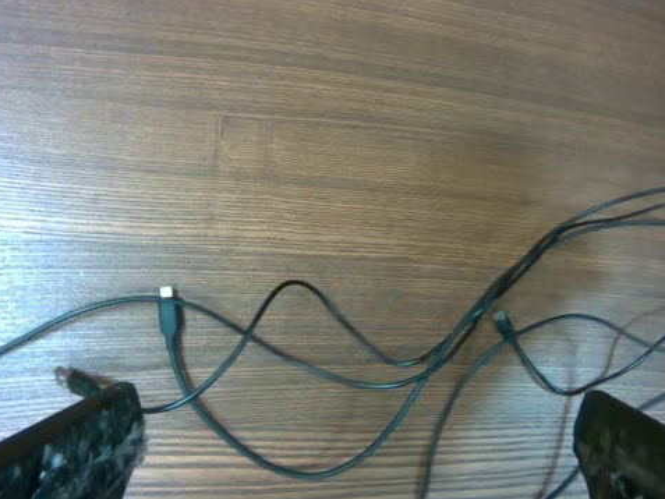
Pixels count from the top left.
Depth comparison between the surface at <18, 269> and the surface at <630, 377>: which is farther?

surface at <630, 377>

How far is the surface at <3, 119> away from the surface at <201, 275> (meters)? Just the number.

0.167

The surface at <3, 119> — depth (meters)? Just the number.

0.316

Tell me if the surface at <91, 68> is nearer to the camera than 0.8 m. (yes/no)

Yes.

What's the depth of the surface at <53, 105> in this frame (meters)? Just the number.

0.324

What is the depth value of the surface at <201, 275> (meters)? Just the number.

0.316

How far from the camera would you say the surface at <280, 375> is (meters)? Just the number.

0.311

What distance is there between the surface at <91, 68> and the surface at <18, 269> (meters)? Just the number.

0.149

